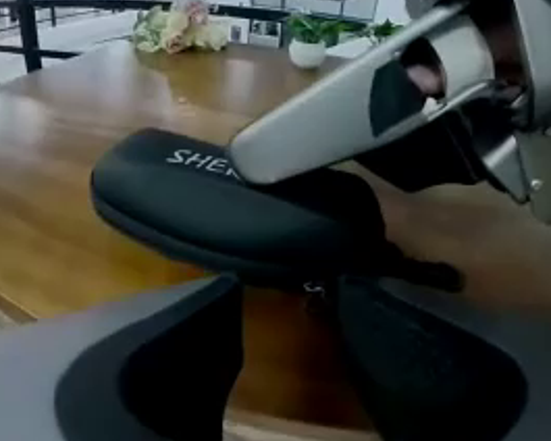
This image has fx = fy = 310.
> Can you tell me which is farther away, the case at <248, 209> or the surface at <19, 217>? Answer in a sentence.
Measured from the camera, the farther of the case at <248, 209> and the surface at <19, 217> is the surface at <19, 217>.
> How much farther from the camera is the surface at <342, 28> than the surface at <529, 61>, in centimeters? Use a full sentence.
The distance from the camera to the surface at <342, 28> minus the distance to the surface at <529, 61> comes out to 34.6 centimeters.
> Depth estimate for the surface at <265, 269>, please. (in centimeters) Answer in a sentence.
By my estimate, the surface at <265, 269> is 13.9 centimeters from the camera.
